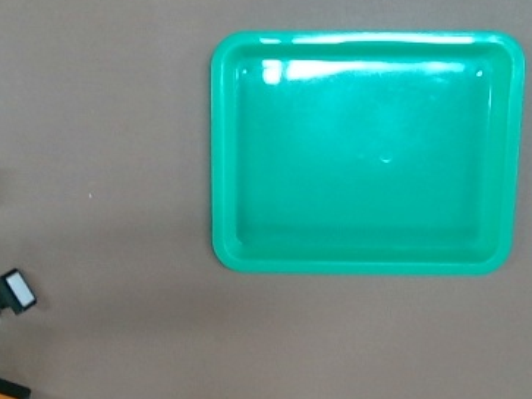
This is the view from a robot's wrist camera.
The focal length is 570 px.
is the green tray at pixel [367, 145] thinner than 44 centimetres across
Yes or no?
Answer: yes
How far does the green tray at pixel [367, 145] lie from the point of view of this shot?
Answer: around 641 millimetres
